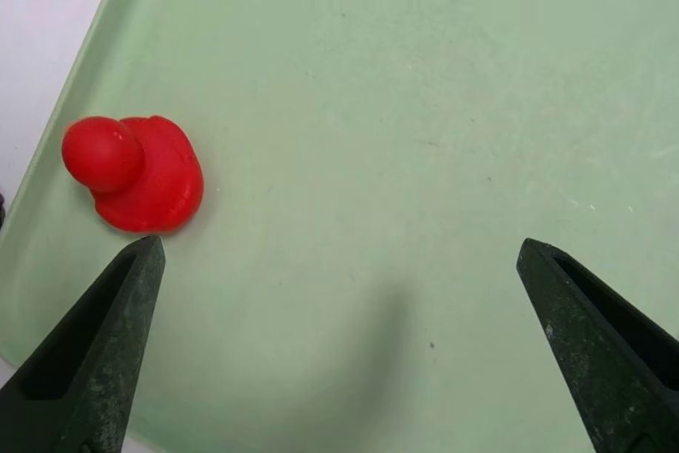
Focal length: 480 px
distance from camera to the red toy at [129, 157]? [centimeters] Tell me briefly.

From the viewpoint of this photo, the red toy at [129, 157] is 16.9cm away.

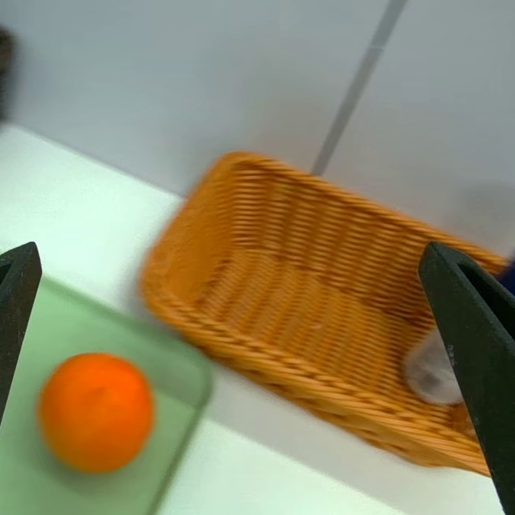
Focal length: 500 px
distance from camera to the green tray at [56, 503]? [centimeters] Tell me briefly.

From the viewpoint of this photo, the green tray at [56, 503] is 31.6cm away.

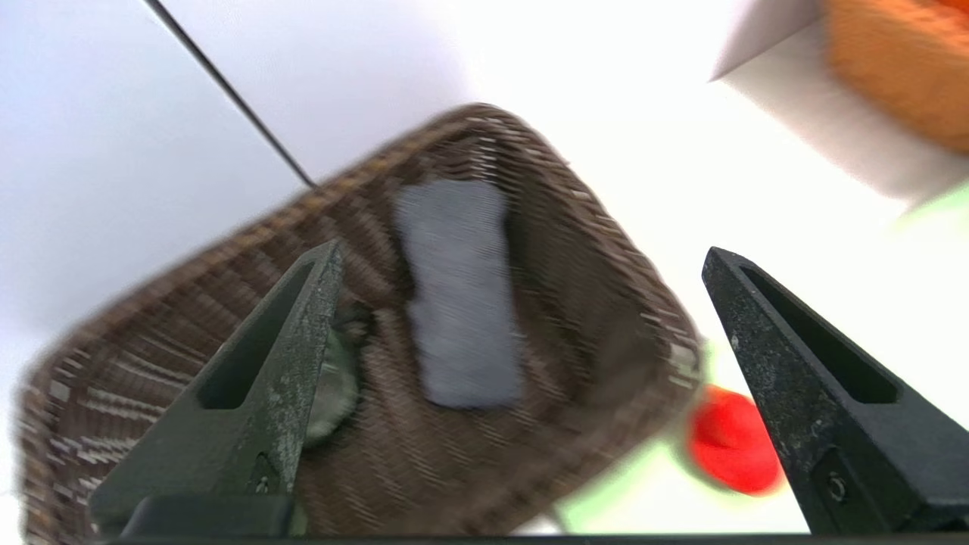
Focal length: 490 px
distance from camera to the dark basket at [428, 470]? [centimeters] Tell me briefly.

From the viewpoint of this photo, the dark basket at [428, 470] is 28.0cm away.

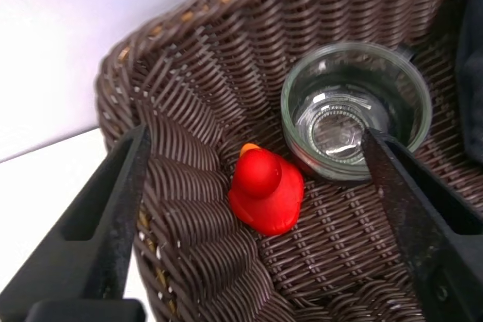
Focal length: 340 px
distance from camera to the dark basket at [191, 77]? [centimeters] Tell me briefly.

From the viewpoint of this photo, the dark basket at [191, 77] is 19.1cm away.

